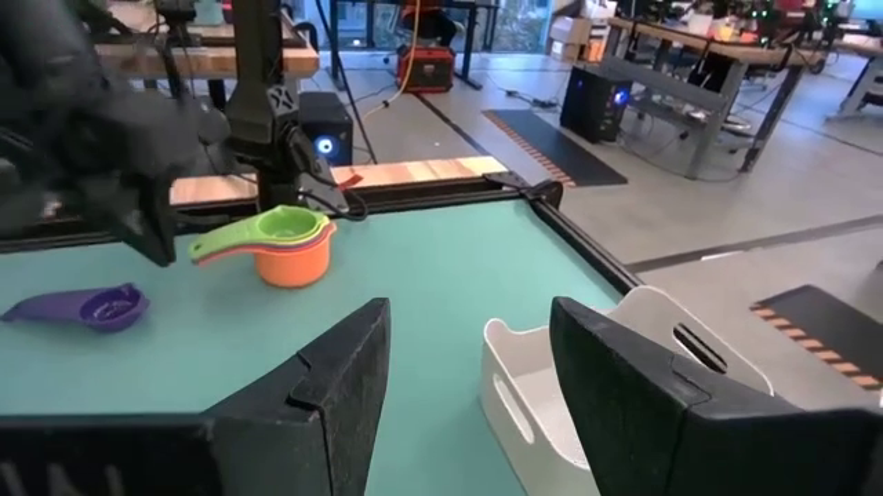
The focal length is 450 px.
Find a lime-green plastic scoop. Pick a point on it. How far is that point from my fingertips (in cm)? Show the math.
Where the fingertips would meet: at (482, 321), depth ≈ 10.9 cm
Lime-green plastic scoop: at (286, 226), depth ≈ 51.0 cm
Forward = object depth − fingertip depth = 51.0 − 10.9 = 40.1 cm
Right of the fingertips ≈ -18.3 cm
Down from the fingertips ≈ -3.9 cm
Straight-line distance = √(forward² + right² + down²) = √(40.1² + (-18.3)² + (-3.9)²) = 44.3 cm
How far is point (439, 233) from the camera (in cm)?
61.6
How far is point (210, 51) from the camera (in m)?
1.342
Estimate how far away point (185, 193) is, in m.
0.632
